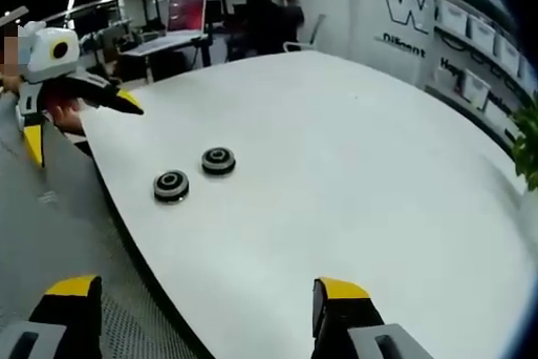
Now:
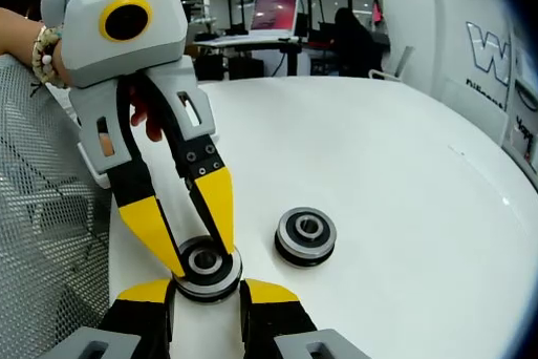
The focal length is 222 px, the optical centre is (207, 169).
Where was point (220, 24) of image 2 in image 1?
[136, 23]
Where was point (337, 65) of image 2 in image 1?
[252, 44]
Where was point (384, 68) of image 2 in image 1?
[299, 38]
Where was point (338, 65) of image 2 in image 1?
[253, 44]
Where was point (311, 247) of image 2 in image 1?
[221, 163]
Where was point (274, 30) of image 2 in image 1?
[187, 31]
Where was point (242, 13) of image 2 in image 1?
[157, 7]
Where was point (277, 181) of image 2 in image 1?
[199, 140]
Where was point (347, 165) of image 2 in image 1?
[245, 122]
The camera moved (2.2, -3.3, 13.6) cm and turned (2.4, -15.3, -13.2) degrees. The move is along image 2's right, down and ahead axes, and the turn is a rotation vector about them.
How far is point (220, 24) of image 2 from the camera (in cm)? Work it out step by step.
Same point in image 1: (136, 23)
Lens distortion: too large to triangulate
Estimated depth ≈ 436.3 cm
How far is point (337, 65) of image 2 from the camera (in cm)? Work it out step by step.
Same point in image 1: (252, 44)
Lens distortion: too large to triangulate
Estimated depth ≈ 154.0 cm
